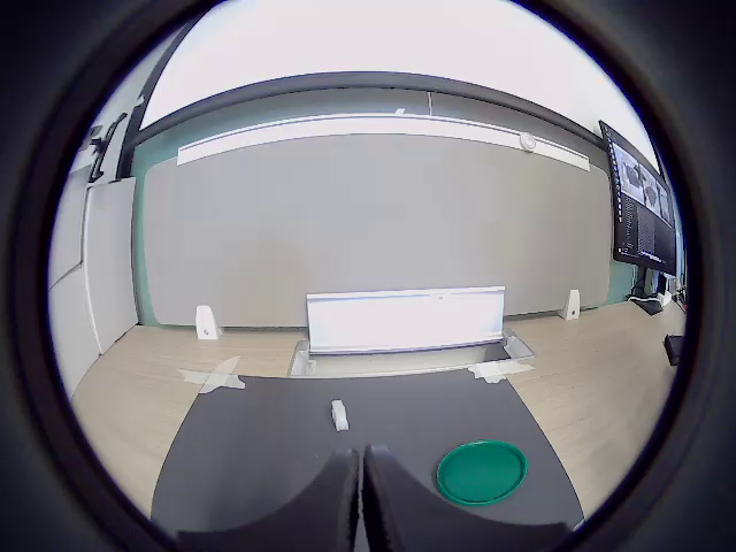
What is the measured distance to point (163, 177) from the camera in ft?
1.346

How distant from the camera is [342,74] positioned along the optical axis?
1.347ft

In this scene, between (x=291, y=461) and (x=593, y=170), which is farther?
(x=593, y=170)

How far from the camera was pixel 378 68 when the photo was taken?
0.402 m

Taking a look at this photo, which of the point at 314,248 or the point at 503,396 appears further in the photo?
the point at 314,248

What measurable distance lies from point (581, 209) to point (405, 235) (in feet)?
1.228

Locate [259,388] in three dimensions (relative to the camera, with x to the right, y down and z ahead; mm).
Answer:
(-138, 128, 363)

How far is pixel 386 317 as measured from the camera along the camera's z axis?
48.8cm

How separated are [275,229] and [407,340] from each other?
26.0 cm

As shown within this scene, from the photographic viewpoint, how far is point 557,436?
0.236m

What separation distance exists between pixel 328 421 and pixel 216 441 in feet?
0.425

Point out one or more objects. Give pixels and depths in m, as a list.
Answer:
- green lid (482, 472): 0.215 m
- white terminal (339, 415): 0.296 m

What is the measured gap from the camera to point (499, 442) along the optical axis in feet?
0.807

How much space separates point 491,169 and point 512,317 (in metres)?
0.276

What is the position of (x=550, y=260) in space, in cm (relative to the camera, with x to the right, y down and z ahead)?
(32.6, -4.5, 50.3)

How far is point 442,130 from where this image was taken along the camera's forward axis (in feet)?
1.420

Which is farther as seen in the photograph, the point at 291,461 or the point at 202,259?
the point at 202,259

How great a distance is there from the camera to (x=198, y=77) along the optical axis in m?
0.357
